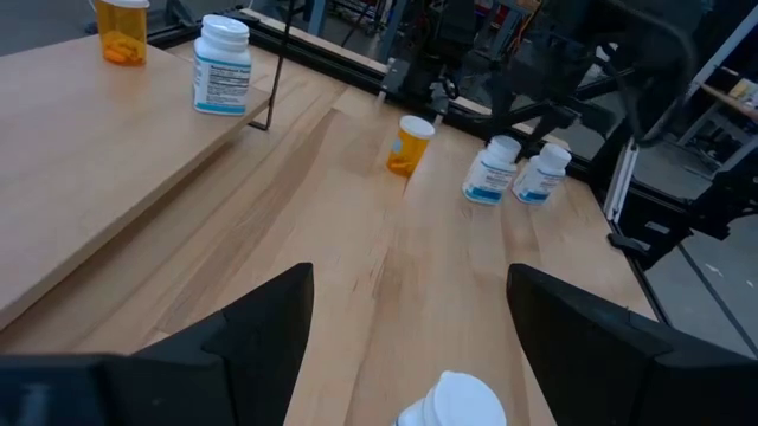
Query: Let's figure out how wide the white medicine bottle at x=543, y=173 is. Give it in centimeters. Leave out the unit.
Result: 5.0
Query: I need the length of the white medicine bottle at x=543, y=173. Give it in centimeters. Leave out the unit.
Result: 8.9
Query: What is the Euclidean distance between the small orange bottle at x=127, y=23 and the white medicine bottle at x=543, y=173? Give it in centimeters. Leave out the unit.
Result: 51.6
